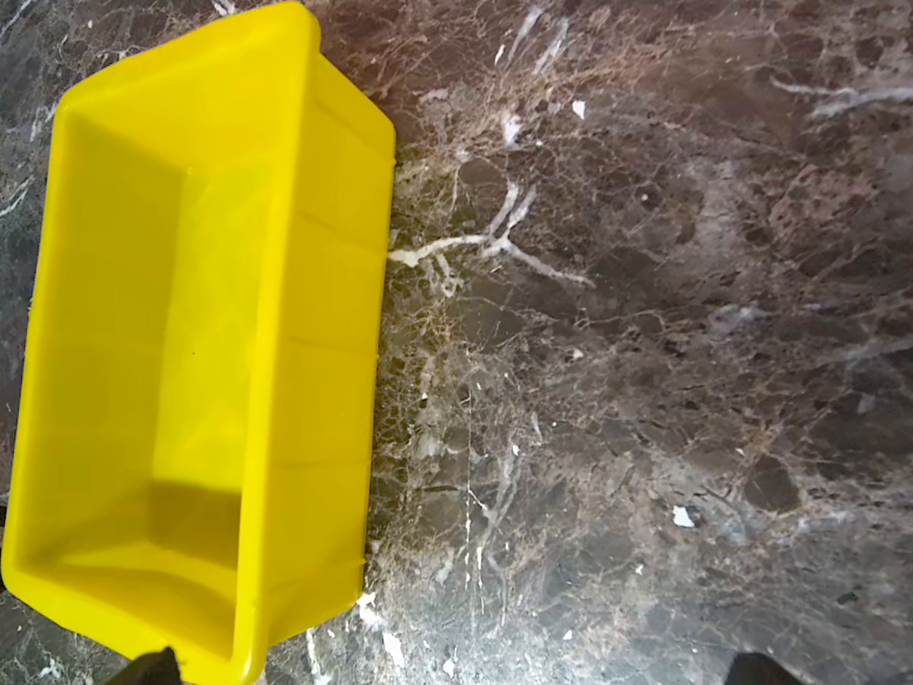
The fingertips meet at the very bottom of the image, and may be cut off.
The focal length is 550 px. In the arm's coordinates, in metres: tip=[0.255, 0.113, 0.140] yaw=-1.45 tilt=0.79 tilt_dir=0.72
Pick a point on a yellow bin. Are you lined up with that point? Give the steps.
Yellow bin: pixel (187, 514)
Spot straight below the gripper: (609, 563)
Offset right in the picture ≈ -0.233 m
Offset up in the picture ≈ 0.009 m
Picture right, in the arm's axes = (cos(yaw), sin(yaw)) = (cos(-1.45), sin(-1.45)) = (0.121, -0.993)
Picture up, in the arm's axes = (-sin(yaw), cos(yaw)) = (0.993, 0.121)
Move = offset right × picture right + offset up × picture up = -0.233 × (0.121, -0.993) + 0.009 × (0.993, 0.121) = (-0.019, 0.232) m
Target = tip + move = (0.255, 0.113) + (-0.019, 0.232) = (0.236, 0.345) m
Length of the move = √((-0.019)² + 0.232²) = 0.233 m
Lined up (within 0.02 m)? 0.233 ≥ 0.02, so no
